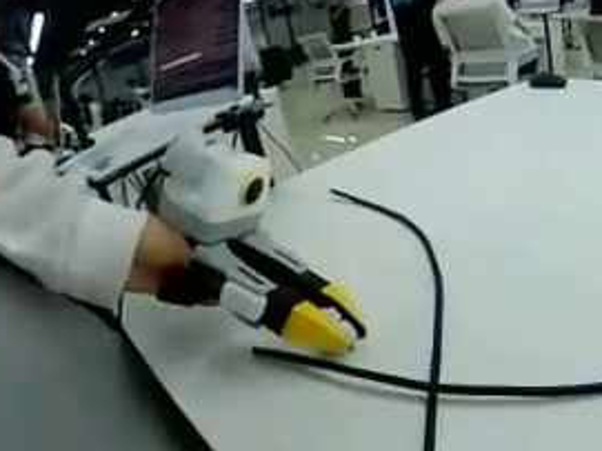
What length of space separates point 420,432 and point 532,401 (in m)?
0.071

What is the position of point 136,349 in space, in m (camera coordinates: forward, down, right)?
(0.441, 0.119, -0.170)

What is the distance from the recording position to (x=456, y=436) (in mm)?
238

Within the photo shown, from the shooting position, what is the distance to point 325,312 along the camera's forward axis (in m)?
0.348

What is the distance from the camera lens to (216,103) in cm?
71.4

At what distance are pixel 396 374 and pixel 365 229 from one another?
239mm

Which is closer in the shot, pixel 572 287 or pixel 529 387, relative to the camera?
pixel 529 387

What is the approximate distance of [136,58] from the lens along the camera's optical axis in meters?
4.935

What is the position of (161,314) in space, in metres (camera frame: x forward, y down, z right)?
(0.481, 0.090, -0.152)

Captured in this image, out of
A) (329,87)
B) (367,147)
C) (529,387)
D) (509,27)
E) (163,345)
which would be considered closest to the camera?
(529,387)

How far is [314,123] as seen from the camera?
4.721 m

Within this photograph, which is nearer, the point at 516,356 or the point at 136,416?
the point at 516,356

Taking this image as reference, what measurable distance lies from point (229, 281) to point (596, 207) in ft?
1.248

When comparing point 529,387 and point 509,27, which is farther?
point 509,27

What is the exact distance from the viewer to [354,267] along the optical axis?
452 millimetres

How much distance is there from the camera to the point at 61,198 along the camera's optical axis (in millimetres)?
335

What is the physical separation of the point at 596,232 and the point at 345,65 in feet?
14.822

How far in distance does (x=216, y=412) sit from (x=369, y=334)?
0.432 feet

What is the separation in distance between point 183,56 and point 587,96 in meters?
0.830

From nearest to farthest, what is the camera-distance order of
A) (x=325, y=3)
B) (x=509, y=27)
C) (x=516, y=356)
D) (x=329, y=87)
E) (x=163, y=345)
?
(x=516, y=356)
(x=163, y=345)
(x=509, y=27)
(x=329, y=87)
(x=325, y=3)

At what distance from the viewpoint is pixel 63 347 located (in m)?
0.330

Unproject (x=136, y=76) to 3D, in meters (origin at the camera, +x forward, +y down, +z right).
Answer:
(4.985, -1.713, -1.934)

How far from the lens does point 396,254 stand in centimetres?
45.3
